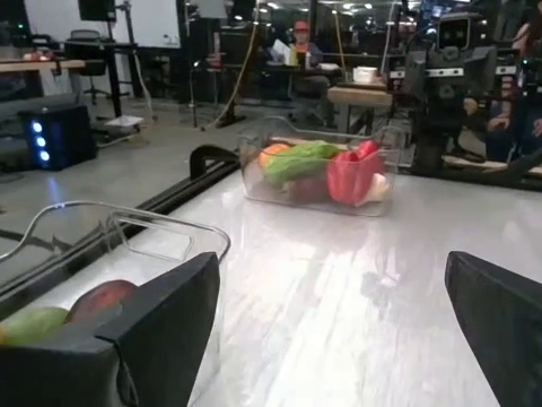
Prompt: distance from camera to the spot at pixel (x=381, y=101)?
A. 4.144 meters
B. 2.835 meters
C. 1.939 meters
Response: C.

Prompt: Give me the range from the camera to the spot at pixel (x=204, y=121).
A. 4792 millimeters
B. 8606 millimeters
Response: A.

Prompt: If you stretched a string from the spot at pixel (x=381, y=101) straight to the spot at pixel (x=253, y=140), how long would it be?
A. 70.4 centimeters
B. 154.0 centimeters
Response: B.

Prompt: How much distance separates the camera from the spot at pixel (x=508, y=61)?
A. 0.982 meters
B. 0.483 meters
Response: B.

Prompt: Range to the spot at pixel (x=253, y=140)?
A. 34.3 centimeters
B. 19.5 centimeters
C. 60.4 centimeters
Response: C.

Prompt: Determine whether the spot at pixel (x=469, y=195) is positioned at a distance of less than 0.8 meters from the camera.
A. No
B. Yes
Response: B.

